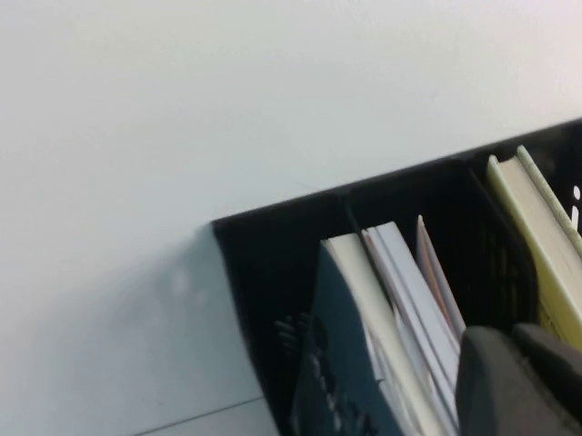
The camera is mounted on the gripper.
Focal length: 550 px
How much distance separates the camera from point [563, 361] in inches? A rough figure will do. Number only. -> 4
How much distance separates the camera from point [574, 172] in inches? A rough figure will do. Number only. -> 14
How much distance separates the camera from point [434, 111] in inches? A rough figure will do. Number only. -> 12
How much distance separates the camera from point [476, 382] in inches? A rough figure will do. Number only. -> 4
